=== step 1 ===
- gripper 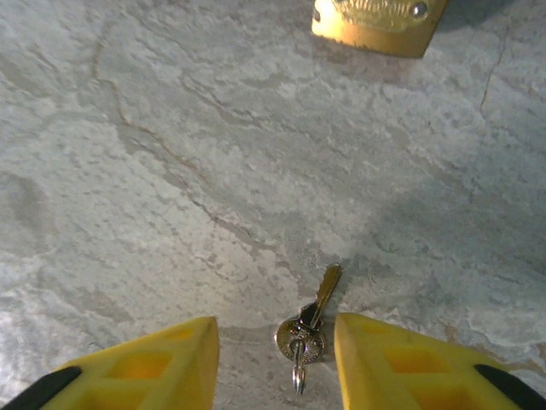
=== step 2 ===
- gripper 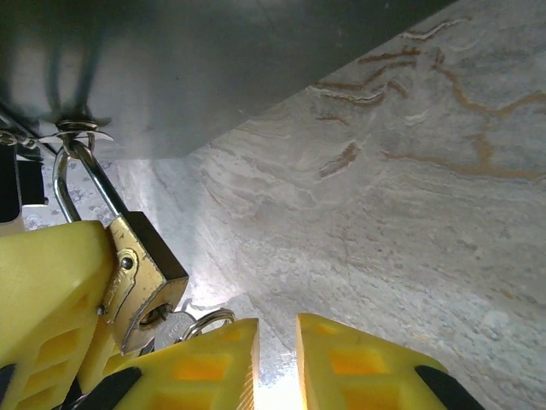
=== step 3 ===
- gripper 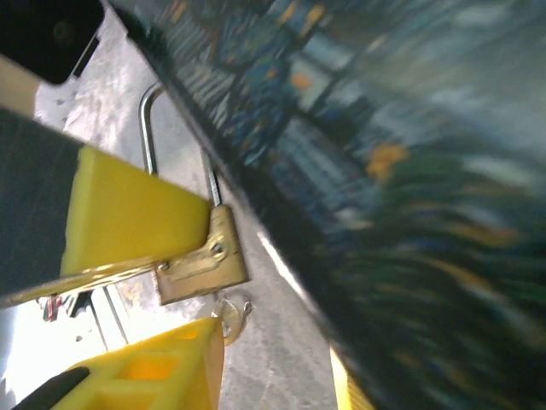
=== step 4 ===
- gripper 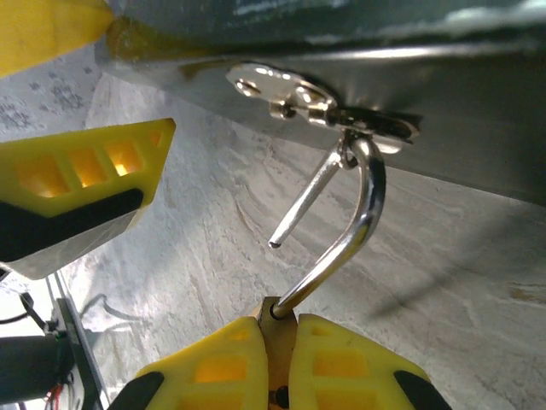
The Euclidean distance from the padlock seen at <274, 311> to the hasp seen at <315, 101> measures 0.06 m.
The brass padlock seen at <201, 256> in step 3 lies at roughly 0.11 m from the camera.
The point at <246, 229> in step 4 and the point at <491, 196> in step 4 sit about 0.11 m from each other.
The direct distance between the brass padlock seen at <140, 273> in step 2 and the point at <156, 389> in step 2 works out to 0.03 m.
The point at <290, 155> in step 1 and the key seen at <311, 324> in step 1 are 0.05 m apart.
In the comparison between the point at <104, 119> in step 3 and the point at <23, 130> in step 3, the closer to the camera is the point at <23, 130> in step 3.
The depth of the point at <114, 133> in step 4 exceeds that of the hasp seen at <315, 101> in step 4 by 0.03 m.
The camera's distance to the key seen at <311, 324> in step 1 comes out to 0.10 m.
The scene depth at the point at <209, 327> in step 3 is 0.08 m.
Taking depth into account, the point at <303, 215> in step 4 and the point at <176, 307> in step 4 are 0.12 m apart.
